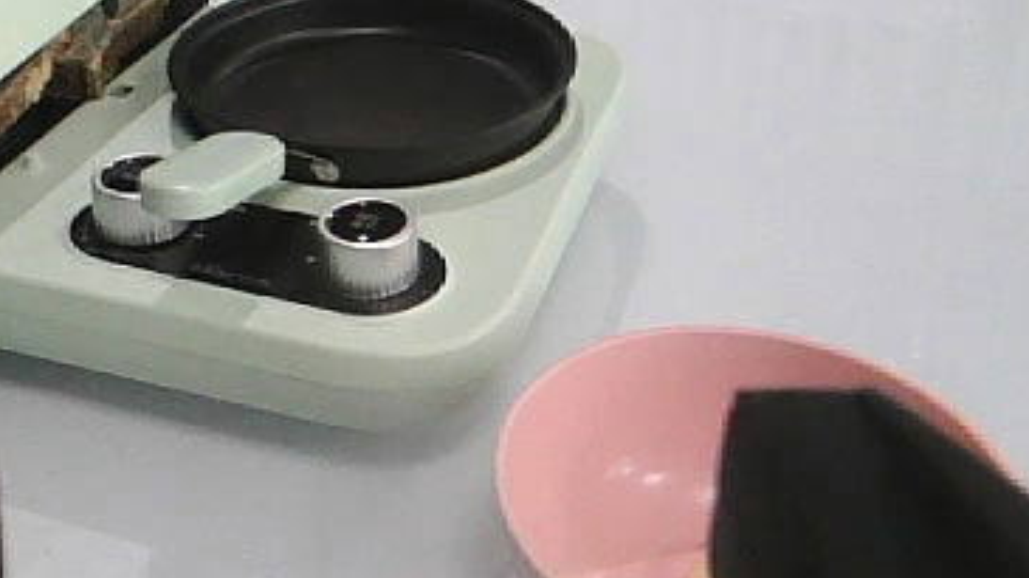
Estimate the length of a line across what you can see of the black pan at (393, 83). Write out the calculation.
Physical size ≈ 15.5 cm
Opposite edges: (170, 80), (568, 80)
Size in pixels = 568 - 170 = 398 px
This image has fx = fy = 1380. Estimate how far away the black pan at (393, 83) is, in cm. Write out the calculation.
Depth = focal length * physical size / size in pixels = 1380 * 15.5 / 398 = 53.7 cm
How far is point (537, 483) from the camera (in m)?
0.38
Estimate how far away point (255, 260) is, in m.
0.46
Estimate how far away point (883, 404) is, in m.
0.10
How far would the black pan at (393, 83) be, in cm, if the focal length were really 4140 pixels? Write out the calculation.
Depth = focal length * physical size / size in pixels = 4140 * 15.5 / 398 = 161.2 cm
